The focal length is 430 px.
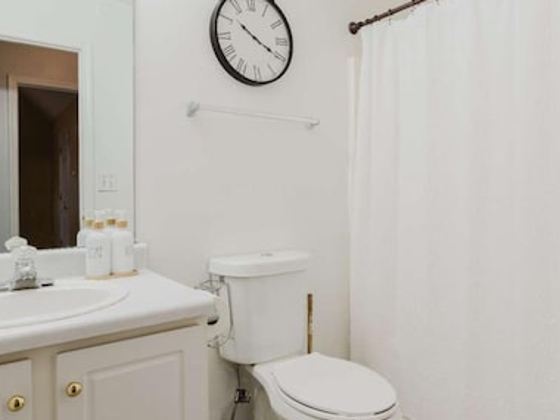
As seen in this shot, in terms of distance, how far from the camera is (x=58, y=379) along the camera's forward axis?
0.96 m

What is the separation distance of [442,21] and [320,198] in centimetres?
95

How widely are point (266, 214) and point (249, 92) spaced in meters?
0.54

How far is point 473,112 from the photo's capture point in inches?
64.7

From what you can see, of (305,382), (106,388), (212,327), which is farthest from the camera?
(212,327)

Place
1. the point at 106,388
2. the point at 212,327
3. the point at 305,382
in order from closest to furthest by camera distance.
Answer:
the point at 106,388 < the point at 305,382 < the point at 212,327

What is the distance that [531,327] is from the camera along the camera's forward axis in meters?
1.50

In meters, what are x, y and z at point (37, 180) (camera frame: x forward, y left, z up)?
(1.44, 0.80, 0.10)

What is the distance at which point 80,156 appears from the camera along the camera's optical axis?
4.90 feet

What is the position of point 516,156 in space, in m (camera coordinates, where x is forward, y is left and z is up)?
(1.52, -0.87, 0.20)

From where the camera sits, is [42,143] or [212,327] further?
[212,327]

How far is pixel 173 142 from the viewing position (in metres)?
1.66

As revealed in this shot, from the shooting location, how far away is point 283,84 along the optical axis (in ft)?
6.38

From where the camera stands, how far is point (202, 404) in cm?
114

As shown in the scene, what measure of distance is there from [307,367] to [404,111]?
1.17m

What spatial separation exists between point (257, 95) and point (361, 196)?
0.72 meters

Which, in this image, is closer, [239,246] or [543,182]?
[543,182]

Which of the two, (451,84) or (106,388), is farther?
(451,84)

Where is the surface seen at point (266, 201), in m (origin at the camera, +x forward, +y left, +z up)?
(1.91, 0.06, 0.04)

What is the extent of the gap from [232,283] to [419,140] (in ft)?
3.31

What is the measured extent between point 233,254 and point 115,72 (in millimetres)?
832

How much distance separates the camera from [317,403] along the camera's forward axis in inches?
50.5

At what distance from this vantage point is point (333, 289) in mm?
2182
